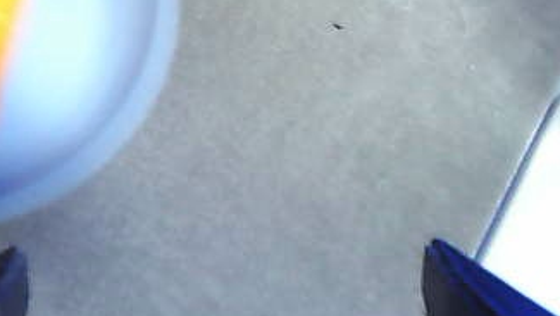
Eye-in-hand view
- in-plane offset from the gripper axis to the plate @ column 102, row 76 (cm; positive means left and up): 6.0, -5.7
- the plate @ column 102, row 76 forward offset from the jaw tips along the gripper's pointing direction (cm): 23.8
